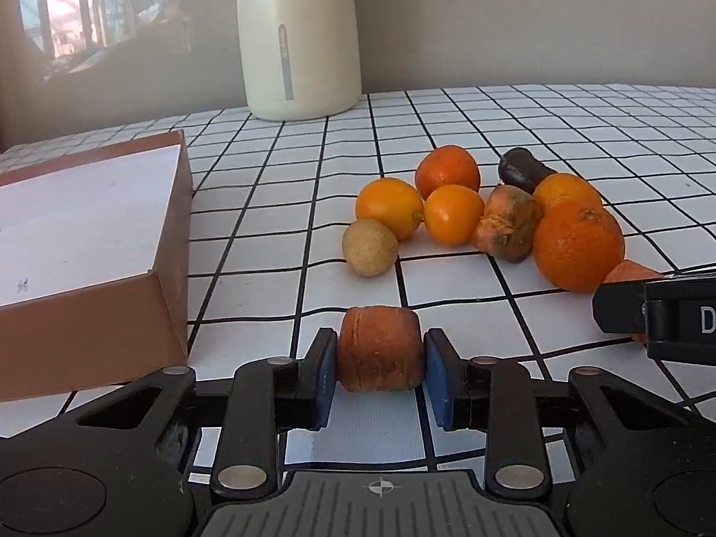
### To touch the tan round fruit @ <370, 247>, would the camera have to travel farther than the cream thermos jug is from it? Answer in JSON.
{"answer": "no"}

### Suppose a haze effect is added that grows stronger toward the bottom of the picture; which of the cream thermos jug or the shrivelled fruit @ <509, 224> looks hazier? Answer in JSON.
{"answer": "the shrivelled fruit"}

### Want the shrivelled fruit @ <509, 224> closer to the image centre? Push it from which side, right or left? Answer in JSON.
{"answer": "right"}

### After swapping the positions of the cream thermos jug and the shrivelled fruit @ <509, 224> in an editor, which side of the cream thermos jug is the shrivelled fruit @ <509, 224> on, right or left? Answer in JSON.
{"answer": "left"}

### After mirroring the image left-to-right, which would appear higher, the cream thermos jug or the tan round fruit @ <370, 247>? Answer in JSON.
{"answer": "the cream thermos jug"}

